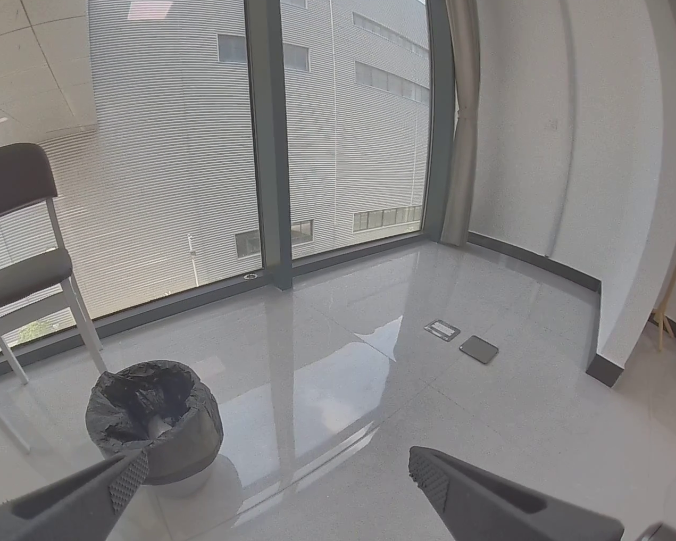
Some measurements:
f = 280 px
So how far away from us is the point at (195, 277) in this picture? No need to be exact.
About 46 in
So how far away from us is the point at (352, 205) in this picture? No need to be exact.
About 69 in
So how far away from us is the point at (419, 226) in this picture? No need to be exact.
About 95 in
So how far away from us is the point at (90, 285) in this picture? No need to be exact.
About 33 in
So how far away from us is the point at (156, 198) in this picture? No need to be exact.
About 37 in
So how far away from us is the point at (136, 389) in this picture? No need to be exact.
About 16 in
